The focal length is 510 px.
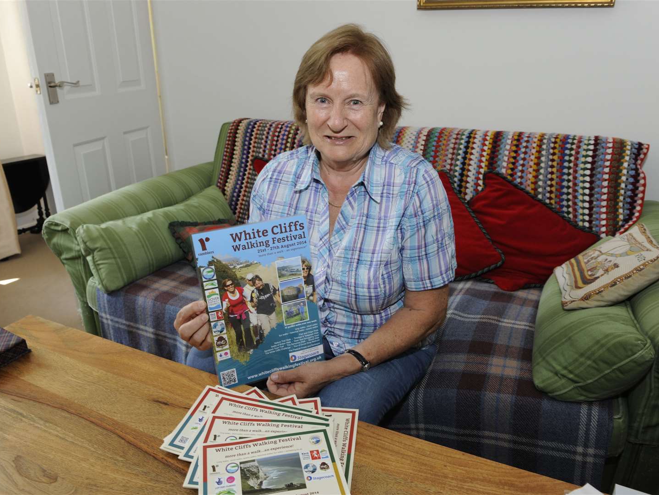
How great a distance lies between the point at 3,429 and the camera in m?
0.96

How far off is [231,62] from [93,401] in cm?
215

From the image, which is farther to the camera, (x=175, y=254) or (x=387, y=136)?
(x=175, y=254)

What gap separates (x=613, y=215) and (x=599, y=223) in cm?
5

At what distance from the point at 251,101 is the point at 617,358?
7.17 ft

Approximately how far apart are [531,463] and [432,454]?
0.55 m

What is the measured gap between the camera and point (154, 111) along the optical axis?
120 inches

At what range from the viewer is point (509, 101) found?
7.20 feet

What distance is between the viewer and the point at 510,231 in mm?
1811

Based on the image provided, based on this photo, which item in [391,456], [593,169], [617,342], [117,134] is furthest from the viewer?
[117,134]

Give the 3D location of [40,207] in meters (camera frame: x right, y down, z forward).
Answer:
(-2.09, -0.29, 3.62)

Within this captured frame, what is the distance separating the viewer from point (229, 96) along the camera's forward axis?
2803mm

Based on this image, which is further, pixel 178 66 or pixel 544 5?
pixel 178 66

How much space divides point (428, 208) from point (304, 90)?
421 mm

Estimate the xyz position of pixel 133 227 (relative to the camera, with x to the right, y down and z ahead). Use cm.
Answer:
(-72, -7, 184)

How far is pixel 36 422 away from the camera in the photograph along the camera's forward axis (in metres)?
0.97

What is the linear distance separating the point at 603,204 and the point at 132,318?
5.61 ft

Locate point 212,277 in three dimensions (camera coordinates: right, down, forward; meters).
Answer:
(-0.23, 0.06, 1.01)

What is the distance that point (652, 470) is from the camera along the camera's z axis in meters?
1.28

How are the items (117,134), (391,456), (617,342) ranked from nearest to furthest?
1. (391,456)
2. (617,342)
3. (117,134)

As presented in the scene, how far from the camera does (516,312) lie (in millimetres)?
1645

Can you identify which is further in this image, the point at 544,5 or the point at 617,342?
the point at 544,5

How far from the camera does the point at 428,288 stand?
121 cm
